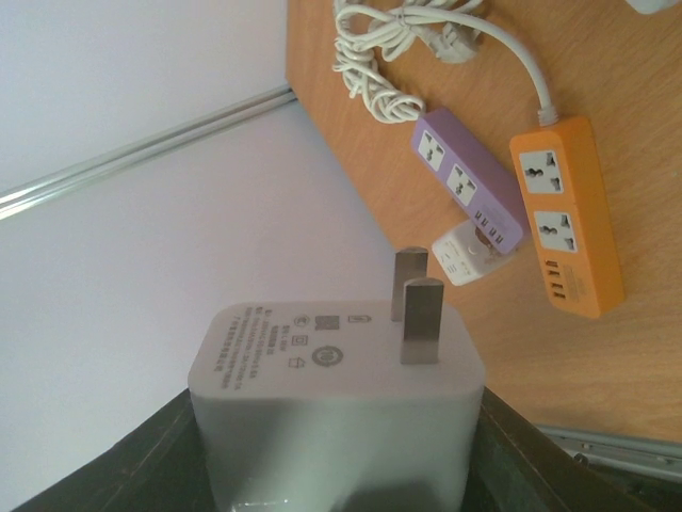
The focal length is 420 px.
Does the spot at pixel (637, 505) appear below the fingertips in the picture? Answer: Yes.
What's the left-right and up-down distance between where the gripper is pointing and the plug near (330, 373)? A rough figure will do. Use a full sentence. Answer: The gripper is lined up with the plug near (330, 373) once it moves 2 millimeters to the left and 22 millimeters up.
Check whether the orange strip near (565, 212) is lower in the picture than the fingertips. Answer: No.
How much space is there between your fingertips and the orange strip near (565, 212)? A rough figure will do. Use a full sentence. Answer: The distance separating the orange strip near (565, 212) from the fingertips is 283 millimeters.
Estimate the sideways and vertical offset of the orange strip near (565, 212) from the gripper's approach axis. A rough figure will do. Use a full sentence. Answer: The alignment correction needed for the orange strip near (565, 212) in the gripper's own frame is 168 millimeters to the right and 37 millimeters down.
